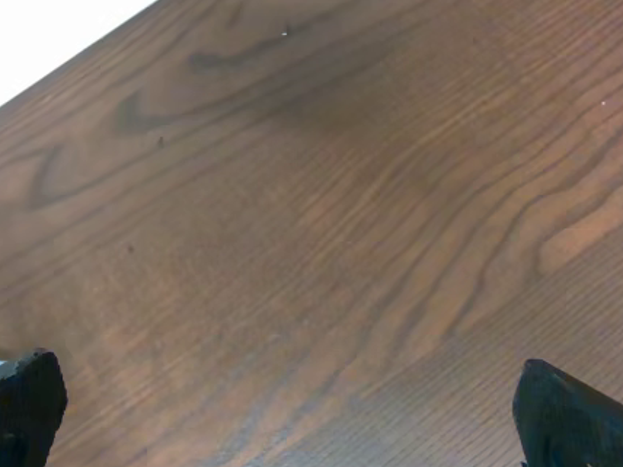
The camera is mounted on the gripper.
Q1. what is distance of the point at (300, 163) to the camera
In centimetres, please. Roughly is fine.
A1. about 35 cm

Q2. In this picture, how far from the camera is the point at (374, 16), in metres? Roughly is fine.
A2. about 0.37 m

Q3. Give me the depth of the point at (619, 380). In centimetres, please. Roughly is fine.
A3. about 30 cm

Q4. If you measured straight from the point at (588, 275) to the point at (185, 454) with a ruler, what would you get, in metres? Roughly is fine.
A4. about 0.29 m

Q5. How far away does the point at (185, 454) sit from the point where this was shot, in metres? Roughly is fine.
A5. about 0.32 m

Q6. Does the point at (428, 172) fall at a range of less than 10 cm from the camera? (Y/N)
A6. N

